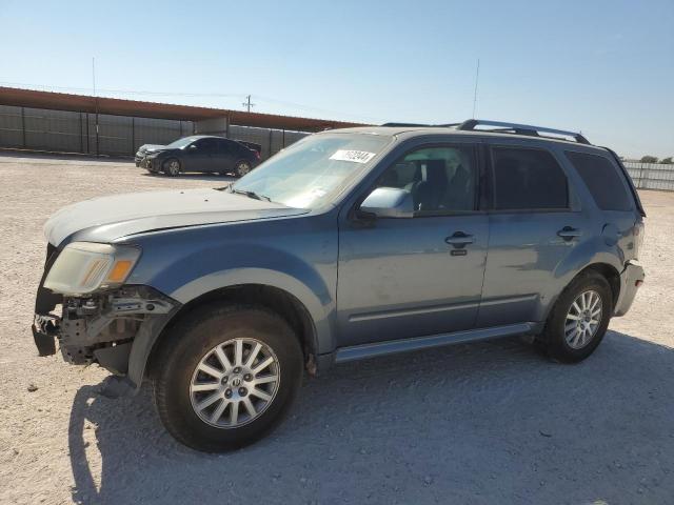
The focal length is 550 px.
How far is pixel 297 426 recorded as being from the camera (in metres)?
3.42

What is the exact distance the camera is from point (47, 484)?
2.70m

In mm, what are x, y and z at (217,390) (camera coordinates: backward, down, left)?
(-3059, 765, 661)

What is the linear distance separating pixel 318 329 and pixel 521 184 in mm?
2030

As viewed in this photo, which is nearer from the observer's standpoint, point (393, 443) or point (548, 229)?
point (393, 443)

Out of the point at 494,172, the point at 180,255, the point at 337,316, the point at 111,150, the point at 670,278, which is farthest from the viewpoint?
the point at 111,150

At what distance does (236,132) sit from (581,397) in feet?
114

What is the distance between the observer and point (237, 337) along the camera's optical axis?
3.01m

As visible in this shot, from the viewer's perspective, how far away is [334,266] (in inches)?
128

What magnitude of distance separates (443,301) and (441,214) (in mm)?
596

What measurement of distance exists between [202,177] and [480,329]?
1900 cm

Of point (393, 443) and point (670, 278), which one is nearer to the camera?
point (393, 443)

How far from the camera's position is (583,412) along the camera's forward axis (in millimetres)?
3812

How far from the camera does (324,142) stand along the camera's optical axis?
4230 millimetres

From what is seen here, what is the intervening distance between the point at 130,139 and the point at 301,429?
35.0 metres

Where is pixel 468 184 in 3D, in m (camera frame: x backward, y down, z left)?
(-3.96, -0.49, -0.94)

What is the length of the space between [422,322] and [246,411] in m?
1.31

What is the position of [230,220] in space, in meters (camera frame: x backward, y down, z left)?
(-3.07, -0.18, 0.59)

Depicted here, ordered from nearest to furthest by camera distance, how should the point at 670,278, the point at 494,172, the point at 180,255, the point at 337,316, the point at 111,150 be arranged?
1. the point at 180,255
2. the point at 337,316
3. the point at 494,172
4. the point at 670,278
5. the point at 111,150

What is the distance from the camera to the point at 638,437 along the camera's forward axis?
3527 mm

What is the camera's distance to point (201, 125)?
119ft

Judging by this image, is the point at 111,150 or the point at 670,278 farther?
the point at 111,150

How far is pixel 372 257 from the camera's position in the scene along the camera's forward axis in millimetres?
3385
